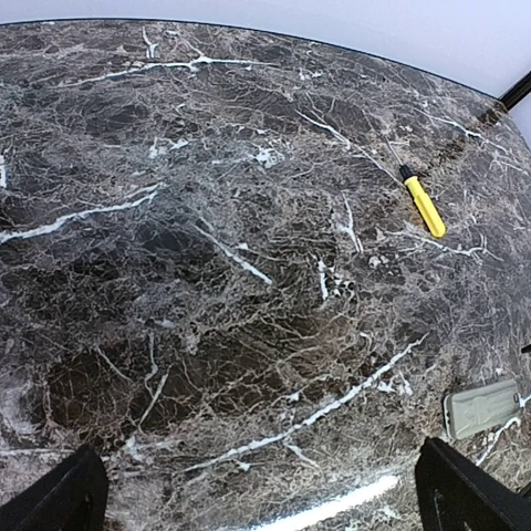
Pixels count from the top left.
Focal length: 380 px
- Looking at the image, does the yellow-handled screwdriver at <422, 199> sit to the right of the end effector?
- yes
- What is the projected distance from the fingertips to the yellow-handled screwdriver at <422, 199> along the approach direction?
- 0.369 m
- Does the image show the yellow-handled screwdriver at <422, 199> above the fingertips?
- yes
